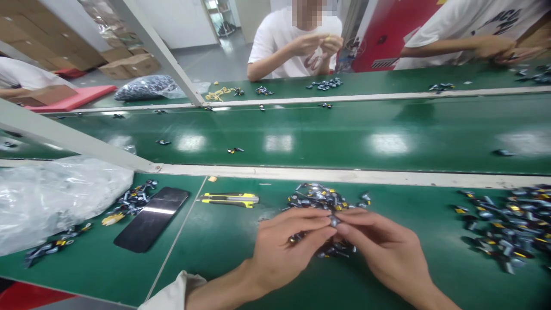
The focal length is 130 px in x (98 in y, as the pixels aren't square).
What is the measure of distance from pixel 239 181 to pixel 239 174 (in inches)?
1.07

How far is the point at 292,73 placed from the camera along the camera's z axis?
0.788 metres

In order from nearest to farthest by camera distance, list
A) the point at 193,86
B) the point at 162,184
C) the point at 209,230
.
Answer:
the point at 209,230 → the point at 162,184 → the point at 193,86

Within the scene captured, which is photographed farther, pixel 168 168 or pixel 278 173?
pixel 168 168

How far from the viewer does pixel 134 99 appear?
79.8 cm

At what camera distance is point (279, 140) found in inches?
124.87

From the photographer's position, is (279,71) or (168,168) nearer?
(168,168)

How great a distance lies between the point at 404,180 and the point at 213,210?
0.453 m

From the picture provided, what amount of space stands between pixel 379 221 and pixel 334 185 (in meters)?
0.167

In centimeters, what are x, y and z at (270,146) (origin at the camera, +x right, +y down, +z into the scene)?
(-0.2, -38.3, 361.3)

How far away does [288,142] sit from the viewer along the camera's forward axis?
10.166 ft

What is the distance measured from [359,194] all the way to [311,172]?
0.119 m

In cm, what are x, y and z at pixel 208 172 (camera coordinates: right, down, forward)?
(-17.9, 5.7, 38.3)

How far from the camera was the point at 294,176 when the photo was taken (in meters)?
0.347

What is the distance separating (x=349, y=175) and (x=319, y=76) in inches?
32.61

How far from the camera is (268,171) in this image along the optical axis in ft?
1.182

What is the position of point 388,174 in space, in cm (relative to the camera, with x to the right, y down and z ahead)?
(28.4, 5.6, 32.1)

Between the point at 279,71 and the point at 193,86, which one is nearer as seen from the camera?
the point at 193,86

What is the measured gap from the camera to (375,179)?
0.317 metres

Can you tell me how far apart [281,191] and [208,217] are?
183mm

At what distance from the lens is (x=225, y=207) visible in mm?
305

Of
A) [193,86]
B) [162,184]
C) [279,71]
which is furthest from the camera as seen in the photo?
[279,71]

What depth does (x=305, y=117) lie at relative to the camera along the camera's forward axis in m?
1.865
